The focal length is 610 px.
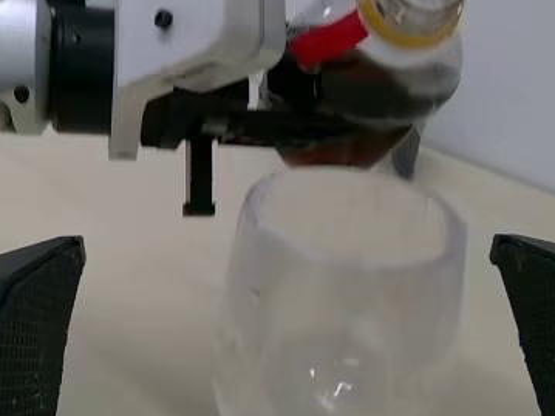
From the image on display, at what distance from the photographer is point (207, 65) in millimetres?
168

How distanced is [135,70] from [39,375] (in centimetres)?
12.1

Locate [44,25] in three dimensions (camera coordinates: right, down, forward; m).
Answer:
(-0.079, -0.062, 0.198)

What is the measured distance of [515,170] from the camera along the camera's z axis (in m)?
0.646

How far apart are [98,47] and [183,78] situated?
1.78 inches

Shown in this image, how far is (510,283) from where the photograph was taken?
0.103m

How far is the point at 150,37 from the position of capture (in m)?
0.175

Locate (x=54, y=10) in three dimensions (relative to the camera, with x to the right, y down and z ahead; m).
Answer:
(-0.078, -0.069, 0.205)

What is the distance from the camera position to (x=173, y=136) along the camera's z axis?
0.221 metres

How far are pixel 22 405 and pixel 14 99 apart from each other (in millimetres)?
151

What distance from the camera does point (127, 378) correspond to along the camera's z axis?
12.65 inches

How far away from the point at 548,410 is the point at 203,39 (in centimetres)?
11.8

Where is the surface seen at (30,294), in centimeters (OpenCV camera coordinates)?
(-3.2, 1.1, 7.7)

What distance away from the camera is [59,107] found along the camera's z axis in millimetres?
209

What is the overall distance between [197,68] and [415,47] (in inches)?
2.98

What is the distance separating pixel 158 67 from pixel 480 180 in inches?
20.03

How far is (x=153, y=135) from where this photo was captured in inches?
8.67

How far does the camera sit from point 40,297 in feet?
0.265
